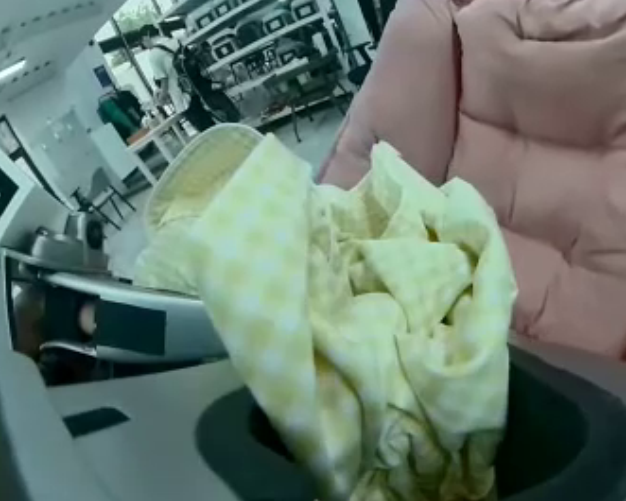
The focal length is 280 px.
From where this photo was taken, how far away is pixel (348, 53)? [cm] 249.6
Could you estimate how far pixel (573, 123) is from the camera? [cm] 21.6
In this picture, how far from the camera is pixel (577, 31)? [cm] 15.9
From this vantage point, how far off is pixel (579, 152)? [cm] 23.0
